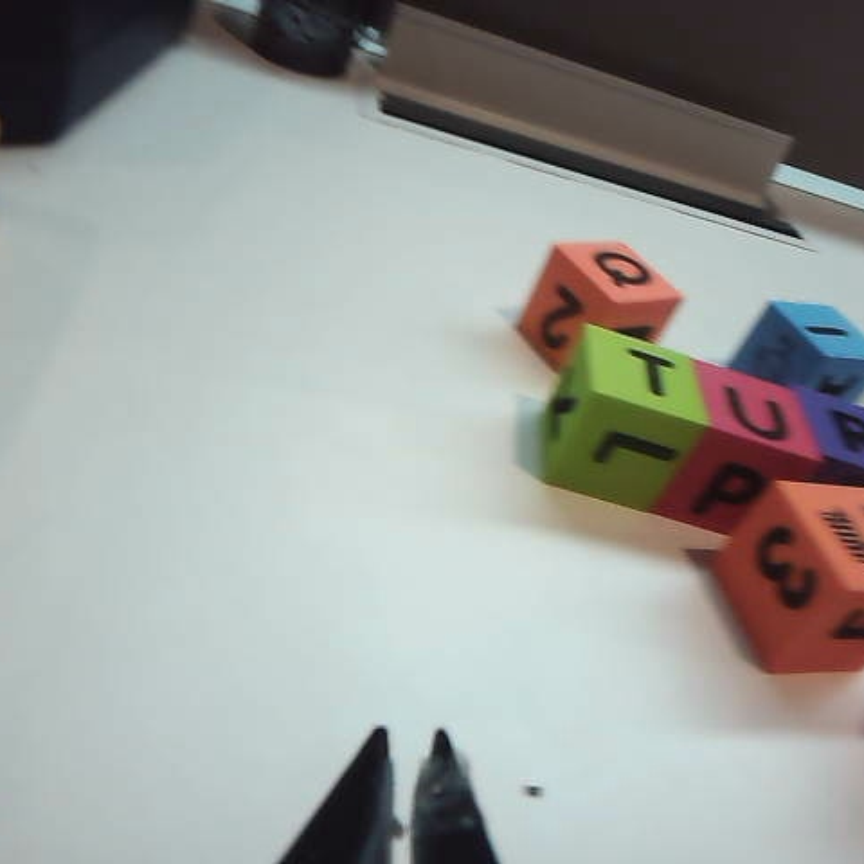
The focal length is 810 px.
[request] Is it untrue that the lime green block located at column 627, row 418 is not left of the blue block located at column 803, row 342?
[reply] Yes
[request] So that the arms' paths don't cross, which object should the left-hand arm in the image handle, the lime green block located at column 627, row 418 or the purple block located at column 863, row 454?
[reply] The lime green block
